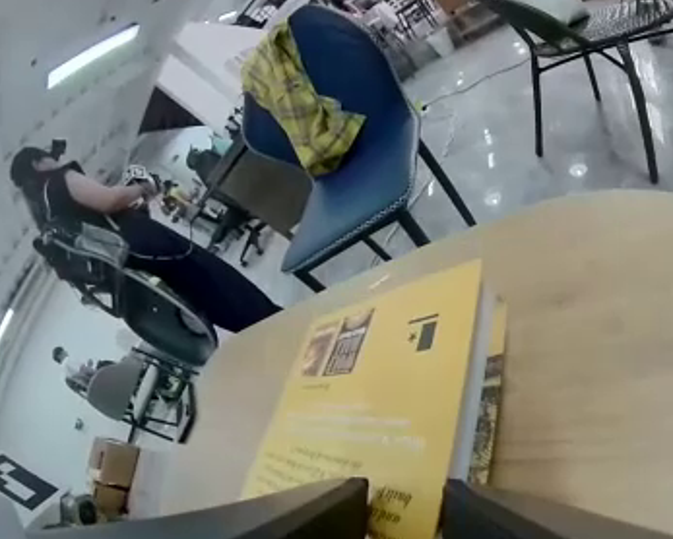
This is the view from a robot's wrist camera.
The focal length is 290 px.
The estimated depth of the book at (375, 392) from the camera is 12.1 centimeters.
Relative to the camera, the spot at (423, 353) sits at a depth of 11.6 centimeters.
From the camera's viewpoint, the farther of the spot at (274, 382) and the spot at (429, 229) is the spot at (429, 229).
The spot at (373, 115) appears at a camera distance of 74.0 centimeters.
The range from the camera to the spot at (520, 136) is 101.5 centimeters.
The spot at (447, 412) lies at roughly 9.4 centimeters from the camera.
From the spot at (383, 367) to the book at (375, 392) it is 1.2 centimeters.
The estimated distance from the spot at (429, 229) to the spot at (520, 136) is 54.2 centimeters.
